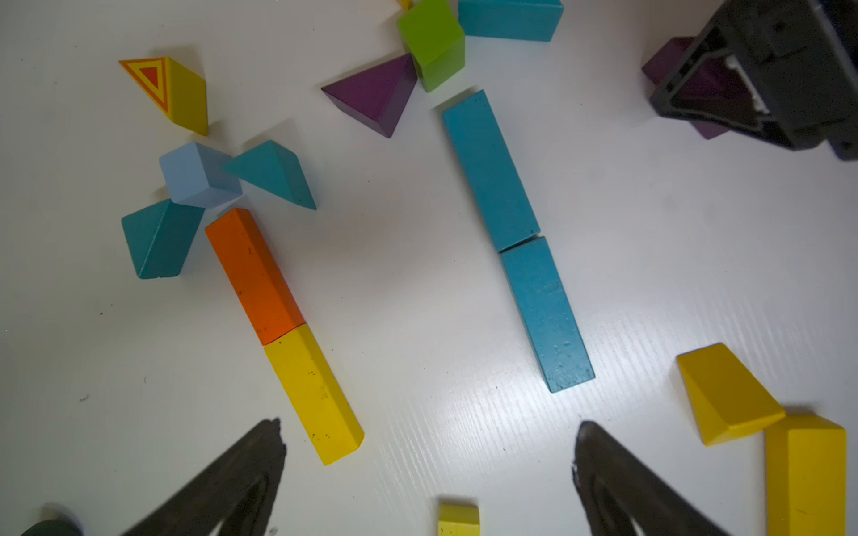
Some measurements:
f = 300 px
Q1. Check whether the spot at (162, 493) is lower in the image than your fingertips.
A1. Yes.

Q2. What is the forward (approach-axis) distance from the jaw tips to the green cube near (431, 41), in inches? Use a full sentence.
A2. The along-axis distance from the fingertips to the green cube near (431, 41) works out to 5.6 inches.

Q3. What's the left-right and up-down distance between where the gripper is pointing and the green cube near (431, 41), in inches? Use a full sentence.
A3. In the plane normal to the approach direction, the tool must move to align with the green cube near (431, 41) by 0.1 inches to the right and 4.7 inches up.

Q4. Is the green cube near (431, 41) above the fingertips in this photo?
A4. Yes.

